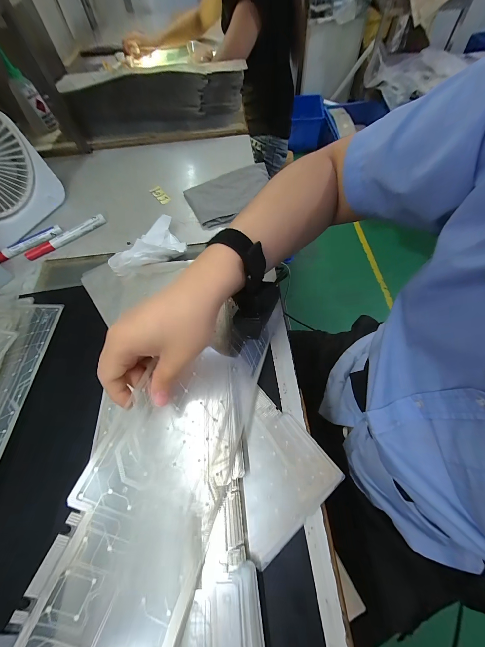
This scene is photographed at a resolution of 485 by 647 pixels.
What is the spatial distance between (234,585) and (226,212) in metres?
0.475

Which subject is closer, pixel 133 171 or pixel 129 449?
pixel 129 449

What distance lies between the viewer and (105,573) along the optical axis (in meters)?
0.173

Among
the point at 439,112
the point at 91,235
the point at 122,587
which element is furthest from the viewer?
the point at 91,235

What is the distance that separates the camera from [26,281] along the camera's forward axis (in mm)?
403

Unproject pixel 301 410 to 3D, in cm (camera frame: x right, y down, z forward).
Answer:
(6.6, 9.7, 27.3)

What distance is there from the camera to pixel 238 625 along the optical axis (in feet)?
0.607

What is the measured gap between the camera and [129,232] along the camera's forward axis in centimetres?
44.3

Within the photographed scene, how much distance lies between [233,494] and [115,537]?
3.73 inches

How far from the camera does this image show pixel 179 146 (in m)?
0.580

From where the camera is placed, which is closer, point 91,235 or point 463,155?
point 463,155

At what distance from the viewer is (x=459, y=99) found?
192 millimetres

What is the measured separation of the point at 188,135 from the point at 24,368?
25.65 inches

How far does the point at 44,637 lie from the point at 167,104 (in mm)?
835

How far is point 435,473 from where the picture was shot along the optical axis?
0.278m

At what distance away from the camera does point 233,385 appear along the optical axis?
26.8 cm

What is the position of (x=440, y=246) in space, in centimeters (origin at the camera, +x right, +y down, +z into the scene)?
(17.7, -6.9, 21.8)

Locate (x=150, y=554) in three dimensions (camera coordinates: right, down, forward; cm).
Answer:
(-6.8, 17.2, 18.2)

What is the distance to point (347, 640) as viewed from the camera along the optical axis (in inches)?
7.47

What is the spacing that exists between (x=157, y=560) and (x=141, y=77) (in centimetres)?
81.7

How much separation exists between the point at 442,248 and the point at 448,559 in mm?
414

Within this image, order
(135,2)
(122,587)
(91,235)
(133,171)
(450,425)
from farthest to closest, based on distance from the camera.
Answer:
(135,2)
(133,171)
(91,235)
(450,425)
(122,587)
